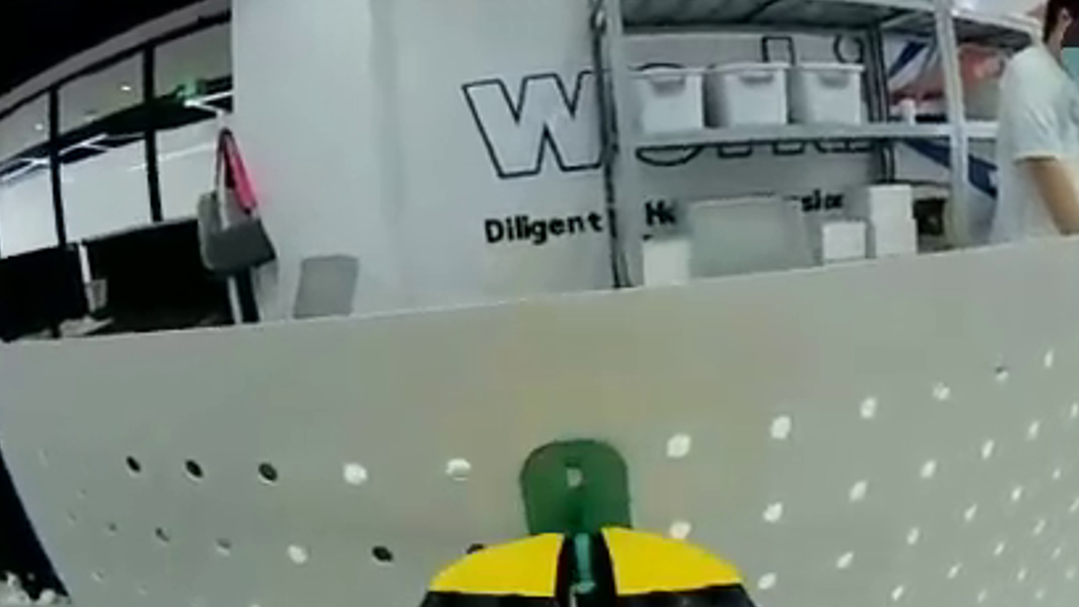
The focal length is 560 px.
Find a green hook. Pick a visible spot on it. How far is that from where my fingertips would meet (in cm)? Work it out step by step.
Where the fingertips would meet: pixel (559, 487), depth ≈ 12.4 cm
Green hook: pixel (573, 489), depth ≈ 12.3 cm
Forward = object depth − fingertip depth = 12.3 − 12.4 = -0.1 cm
Right of the fingertips ≈ 0.3 cm
Down from the fingertips ≈ 0.0 cm
Distance = √(forward² + right² + down²) = √((-0.1)² + 0.3² + 0.0²) = 0.3 cm
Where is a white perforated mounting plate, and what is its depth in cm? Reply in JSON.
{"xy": [900, 471], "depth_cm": 13.1}
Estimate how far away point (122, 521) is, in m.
0.123
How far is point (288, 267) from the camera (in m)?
2.218
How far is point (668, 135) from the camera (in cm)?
193.3
